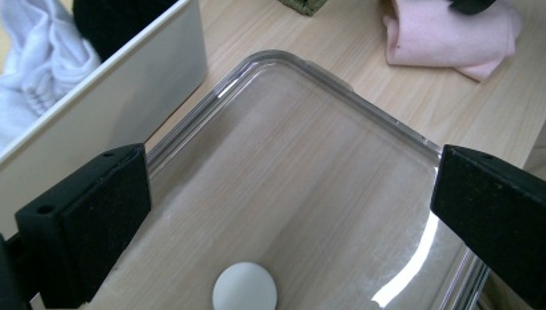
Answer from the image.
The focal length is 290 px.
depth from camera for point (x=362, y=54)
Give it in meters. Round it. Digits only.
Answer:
0.23
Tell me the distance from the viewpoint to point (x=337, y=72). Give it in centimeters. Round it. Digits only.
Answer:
22
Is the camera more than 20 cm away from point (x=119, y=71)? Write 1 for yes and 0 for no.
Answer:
0
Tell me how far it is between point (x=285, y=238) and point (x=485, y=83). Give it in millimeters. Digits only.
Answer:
195
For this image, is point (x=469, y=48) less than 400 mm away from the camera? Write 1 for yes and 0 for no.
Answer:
1
